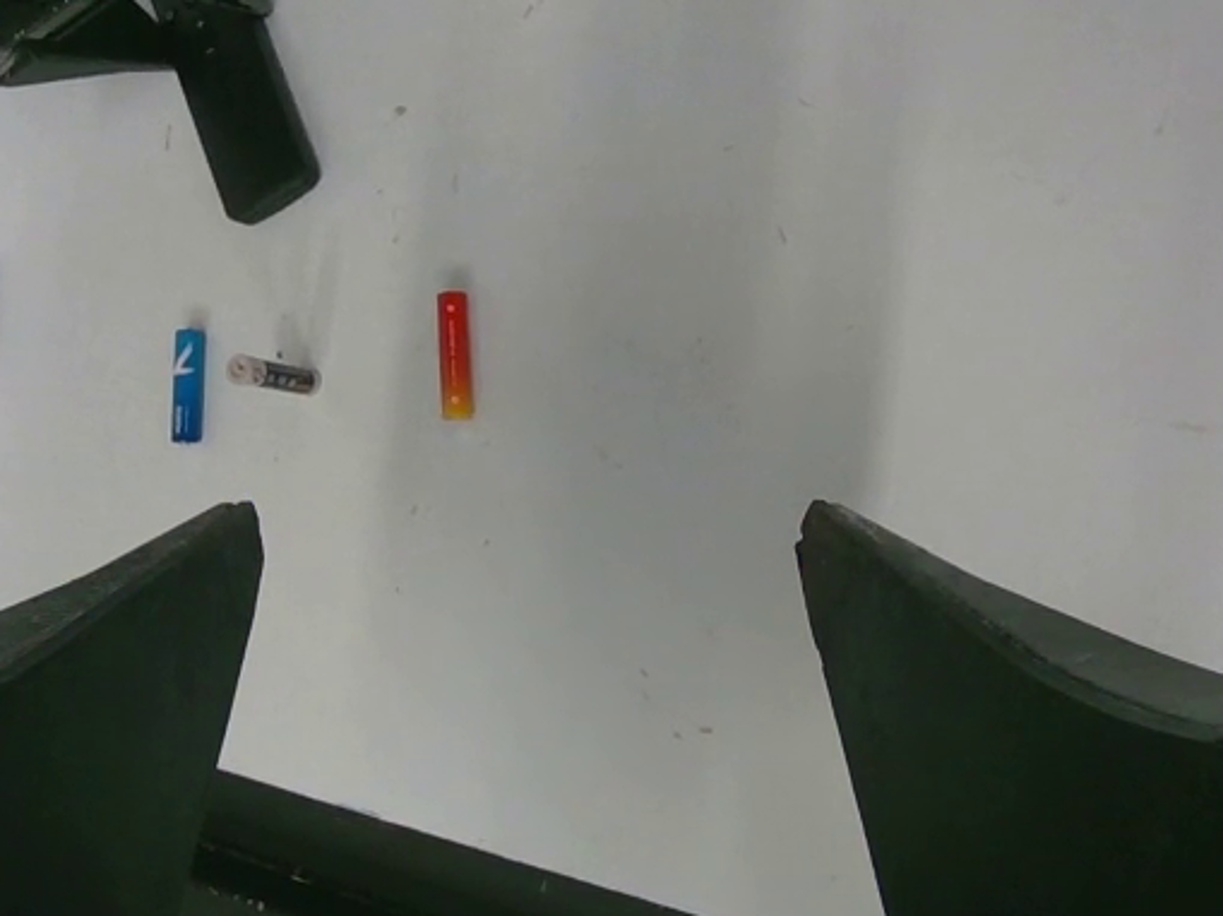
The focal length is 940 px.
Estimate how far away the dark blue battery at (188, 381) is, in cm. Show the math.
True size ≈ 4.3 cm
Edge pixels: (186, 443), (190, 330)
Apparent size = √((190 − 186)² + (443 − 330)²) = 113 px
Distance = focal length × true size ÷ apparent size = 940 × 4.3 ÷ 113 = 35.8 cm
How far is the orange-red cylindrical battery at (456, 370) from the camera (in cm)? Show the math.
True size ≈ 4.3 cm
Edge pixels: (453, 291), (458, 419)
Apparent size = √((458 − 453)² + (419 − 291)²) = 128 px
Distance = focal length × true size ÷ apparent size = 940 × 4.3 ÷ 128 = 31.6 cm
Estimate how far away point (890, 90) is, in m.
0.282
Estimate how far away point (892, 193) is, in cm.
28.0
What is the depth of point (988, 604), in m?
0.100
